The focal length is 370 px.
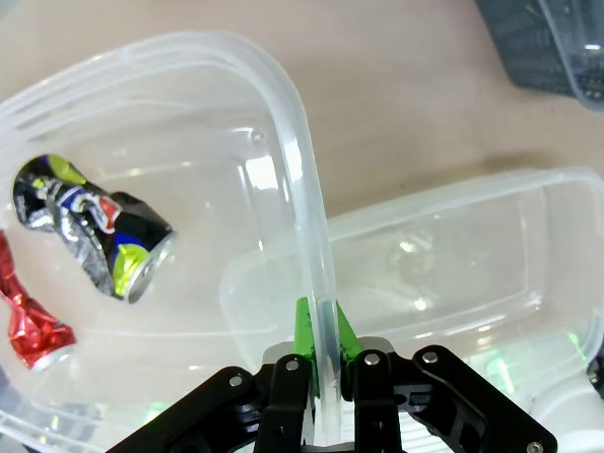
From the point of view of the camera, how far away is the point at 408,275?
360 mm

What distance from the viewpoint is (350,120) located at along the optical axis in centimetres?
31.6

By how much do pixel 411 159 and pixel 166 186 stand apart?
22.5cm

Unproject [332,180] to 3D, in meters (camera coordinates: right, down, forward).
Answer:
(0.028, -0.043, 0.336)

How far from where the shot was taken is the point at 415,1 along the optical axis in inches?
10.68

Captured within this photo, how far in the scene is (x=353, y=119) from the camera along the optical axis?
0.316 meters

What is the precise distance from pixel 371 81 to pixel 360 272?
18.4 centimetres

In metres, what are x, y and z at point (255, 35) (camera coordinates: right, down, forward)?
(-0.042, -0.171, 0.298)

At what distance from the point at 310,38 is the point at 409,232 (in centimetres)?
20.2

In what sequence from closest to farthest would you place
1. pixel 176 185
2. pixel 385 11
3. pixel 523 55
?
pixel 523 55 < pixel 385 11 < pixel 176 185

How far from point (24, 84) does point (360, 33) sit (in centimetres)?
38.9

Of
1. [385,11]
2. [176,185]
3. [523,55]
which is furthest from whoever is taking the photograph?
[176,185]

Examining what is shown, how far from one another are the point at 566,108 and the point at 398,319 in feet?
0.932

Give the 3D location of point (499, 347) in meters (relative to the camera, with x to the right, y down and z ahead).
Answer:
(0.234, 0.143, 0.376)

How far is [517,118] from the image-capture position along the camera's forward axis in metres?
0.294

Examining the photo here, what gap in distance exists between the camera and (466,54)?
282 millimetres

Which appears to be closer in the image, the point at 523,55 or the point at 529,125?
the point at 523,55

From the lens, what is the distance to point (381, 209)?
33.8 cm

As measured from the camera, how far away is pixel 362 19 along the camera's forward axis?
284 millimetres

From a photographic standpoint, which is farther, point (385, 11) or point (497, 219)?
point (497, 219)

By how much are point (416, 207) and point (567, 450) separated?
0.365 metres

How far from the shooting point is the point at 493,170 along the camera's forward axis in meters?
0.314
